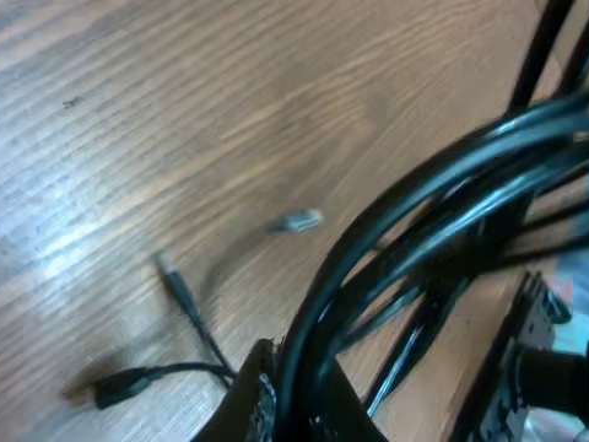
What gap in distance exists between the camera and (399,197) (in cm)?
7.7

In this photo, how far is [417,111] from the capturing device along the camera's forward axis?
1.451 feet

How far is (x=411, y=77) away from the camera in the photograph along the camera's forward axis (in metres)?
0.444

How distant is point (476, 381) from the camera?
1.446ft

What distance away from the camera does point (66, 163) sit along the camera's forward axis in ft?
0.759

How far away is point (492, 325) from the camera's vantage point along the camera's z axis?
478mm

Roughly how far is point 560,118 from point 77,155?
0.240m

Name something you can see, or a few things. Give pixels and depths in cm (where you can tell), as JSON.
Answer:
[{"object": "cables", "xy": [458, 173]}, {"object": "small grey plug", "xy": [298, 221], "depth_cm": 32.5}]

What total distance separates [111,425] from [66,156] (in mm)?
157

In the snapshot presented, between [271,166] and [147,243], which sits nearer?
[147,243]

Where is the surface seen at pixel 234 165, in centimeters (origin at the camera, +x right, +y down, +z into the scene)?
(-4.4, -4.1, 29.7)

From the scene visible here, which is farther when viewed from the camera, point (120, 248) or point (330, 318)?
point (120, 248)

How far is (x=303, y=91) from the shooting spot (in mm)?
346

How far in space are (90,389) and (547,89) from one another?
0.779m

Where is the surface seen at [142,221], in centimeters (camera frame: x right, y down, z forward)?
(-9.6, 0.0, 25.3)

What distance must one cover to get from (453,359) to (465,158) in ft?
1.333

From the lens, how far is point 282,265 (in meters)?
0.311

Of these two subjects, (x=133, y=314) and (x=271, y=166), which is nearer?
(x=133, y=314)
